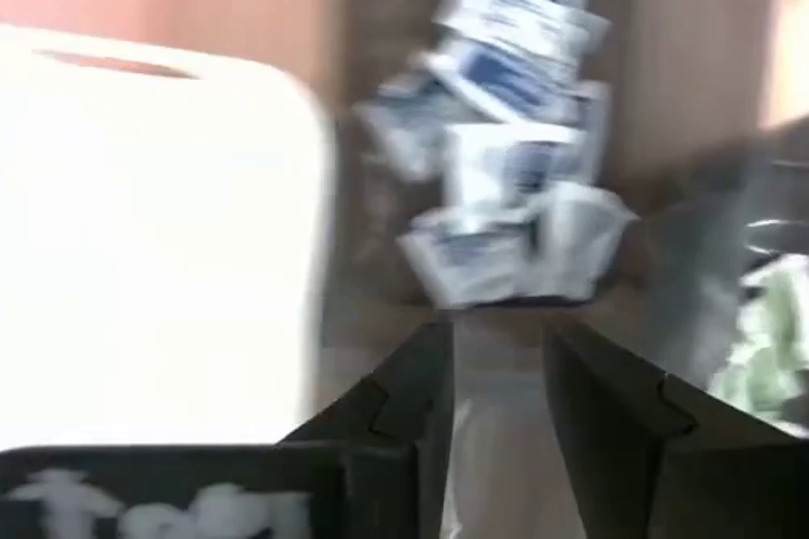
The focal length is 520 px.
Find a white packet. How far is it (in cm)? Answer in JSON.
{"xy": [468, 265], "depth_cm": 22.7}
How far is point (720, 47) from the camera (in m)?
0.239
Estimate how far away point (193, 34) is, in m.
0.216
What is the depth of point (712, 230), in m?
0.249
